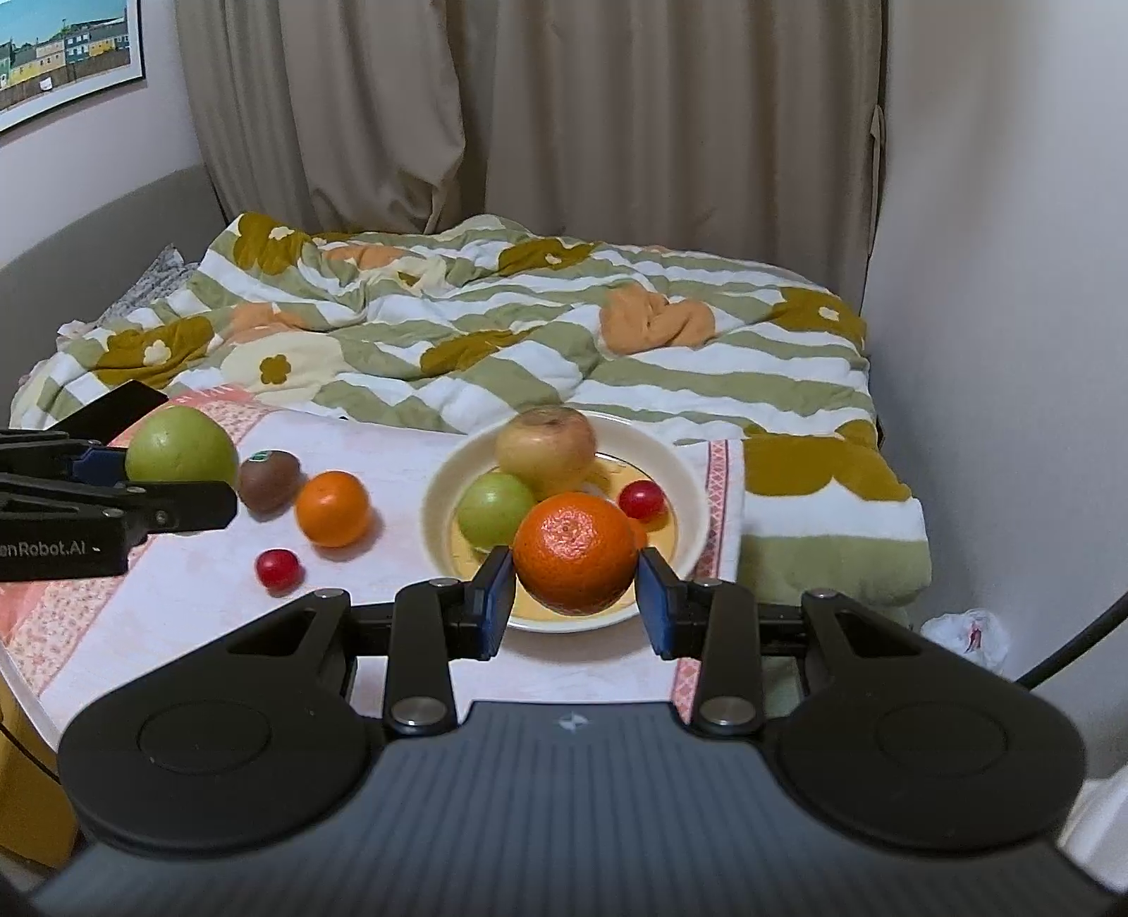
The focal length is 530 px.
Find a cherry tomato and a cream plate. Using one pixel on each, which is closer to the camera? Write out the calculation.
Cherry tomato: at (644, 501), depth ~ 36.2 cm
Cream plate: at (620, 441), depth ~ 42.0 cm
Comparison: 36.2 < 42.0
Closer to the camera: cherry tomato
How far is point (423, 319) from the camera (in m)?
0.993
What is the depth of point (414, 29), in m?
1.038
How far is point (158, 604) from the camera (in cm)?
31.2
